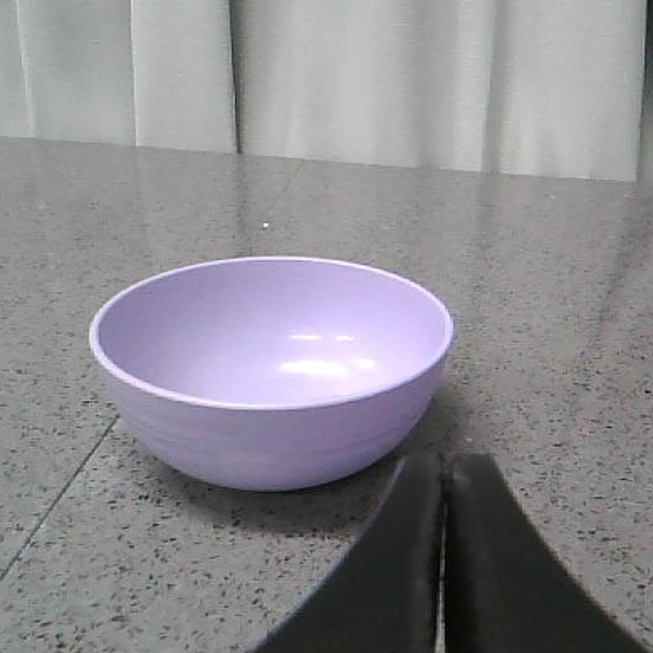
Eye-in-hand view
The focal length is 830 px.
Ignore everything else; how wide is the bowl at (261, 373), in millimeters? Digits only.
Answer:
112
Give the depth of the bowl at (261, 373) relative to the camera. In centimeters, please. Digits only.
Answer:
35.8
